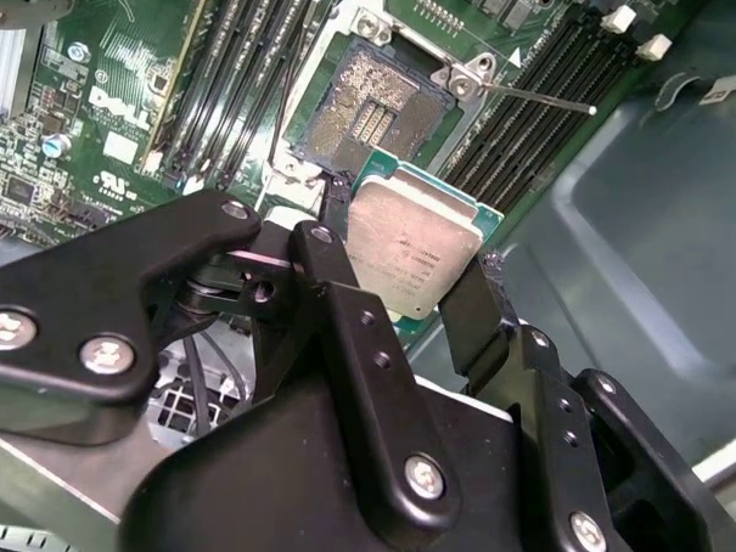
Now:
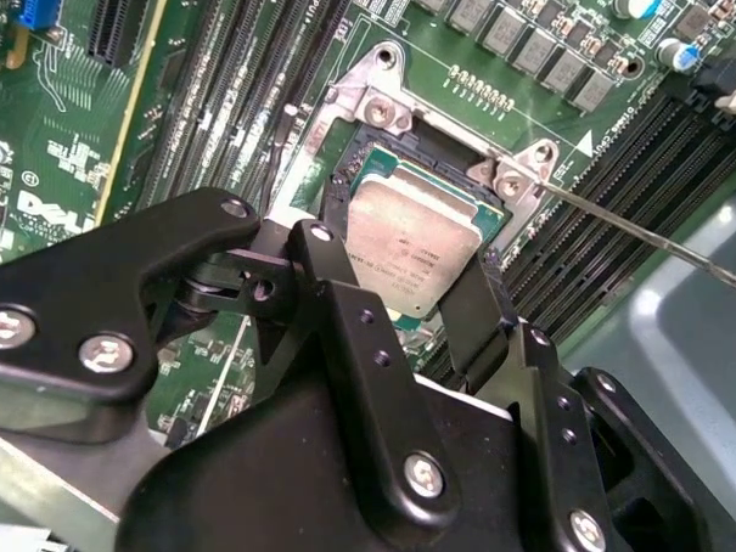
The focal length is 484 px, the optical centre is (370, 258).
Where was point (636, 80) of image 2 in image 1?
[549, 9]
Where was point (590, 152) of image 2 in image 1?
[519, 64]
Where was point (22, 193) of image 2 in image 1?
[93, 89]
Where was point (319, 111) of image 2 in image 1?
[324, 26]
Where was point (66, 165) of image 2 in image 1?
[130, 66]
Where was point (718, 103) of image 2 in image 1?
[601, 24]
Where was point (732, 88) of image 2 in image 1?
[606, 9]
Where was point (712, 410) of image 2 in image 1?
[598, 242]
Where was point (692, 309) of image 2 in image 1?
[593, 184]
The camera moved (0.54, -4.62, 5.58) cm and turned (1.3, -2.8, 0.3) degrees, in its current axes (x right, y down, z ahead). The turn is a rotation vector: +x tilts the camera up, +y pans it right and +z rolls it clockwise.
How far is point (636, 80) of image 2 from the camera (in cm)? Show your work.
In image 1: (549, 9)
Lens distortion: small
Without the rotation = (549, 9) rotated by (-1.3, 2.8, -0.3) degrees = (573, 17)
Shift in x = 573 - 636 = -63 px
Pixels from centre = 573 - 370 = 203 px
Depth = (focal length * move right - pixels from centre * move ahead) / shift = (484 * 0.54 - 203 * 5.58) / (-63) = (261.36 - 1132.74) / (-63) = -871.38 / (-63) = 13.8 cm
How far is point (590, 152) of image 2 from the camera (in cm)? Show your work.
In image 1: (519, 64)
Lens distortion: small
Without the rotation = (519, 64) rotated by (-1.3, 2.8, -0.3) degrees = (543, 73)
Shift in y = 73 - 152 = -79 px
Pixels from centre = 73 - 258 = -185 px
Depth = (focal length * move down - pixels from centre * move ahead) / shift = (484 * (-4.62) - (-185) * 5.58) / (-79) = (-2236.08 - (-1032.3)) / (-79) = -1203.78 / (-79) = 15.2 cm
